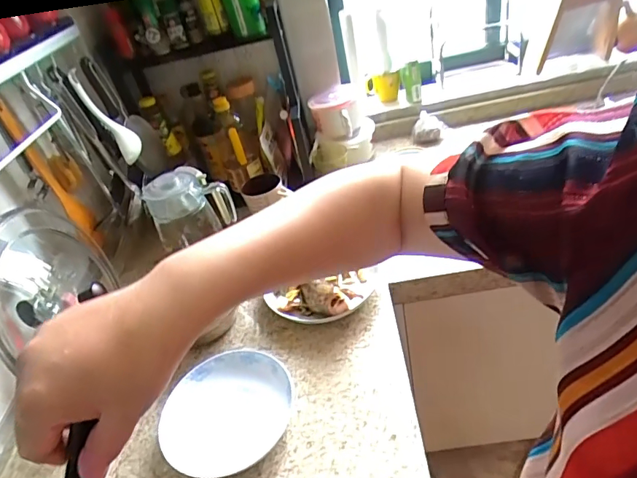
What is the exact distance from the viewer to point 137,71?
1085 millimetres

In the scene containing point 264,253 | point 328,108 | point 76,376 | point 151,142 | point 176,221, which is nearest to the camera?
point 76,376

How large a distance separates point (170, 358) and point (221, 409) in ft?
1.547

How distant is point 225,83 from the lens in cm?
118.2

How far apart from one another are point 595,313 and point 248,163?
93.4cm

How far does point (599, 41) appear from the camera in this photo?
1.458m

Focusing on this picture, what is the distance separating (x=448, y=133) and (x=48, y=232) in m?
1.008

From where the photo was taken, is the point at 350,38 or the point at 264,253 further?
the point at 350,38

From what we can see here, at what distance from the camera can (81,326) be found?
24.8 centimetres

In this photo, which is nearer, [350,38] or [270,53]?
[270,53]

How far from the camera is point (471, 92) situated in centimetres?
138.3

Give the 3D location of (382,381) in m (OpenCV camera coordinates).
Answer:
(0.097, 0.217, 0.690)

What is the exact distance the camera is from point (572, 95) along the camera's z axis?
1.271m

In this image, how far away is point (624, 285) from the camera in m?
0.202

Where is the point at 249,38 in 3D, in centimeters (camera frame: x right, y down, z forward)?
(-14.8, -43.2, 97.5)

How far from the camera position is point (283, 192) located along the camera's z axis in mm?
987

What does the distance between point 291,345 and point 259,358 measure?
76 mm

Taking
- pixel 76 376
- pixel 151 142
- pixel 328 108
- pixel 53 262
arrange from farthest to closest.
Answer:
1. pixel 328 108
2. pixel 151 142
3. pixel 53 262
4. pixel 76 376

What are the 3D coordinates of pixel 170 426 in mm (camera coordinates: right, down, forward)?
(-213, 271, 656)

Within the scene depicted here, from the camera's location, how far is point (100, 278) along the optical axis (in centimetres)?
83.5

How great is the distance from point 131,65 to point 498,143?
1.019m

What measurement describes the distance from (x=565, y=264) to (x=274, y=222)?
189 mm

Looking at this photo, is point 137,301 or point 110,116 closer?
point 137,301
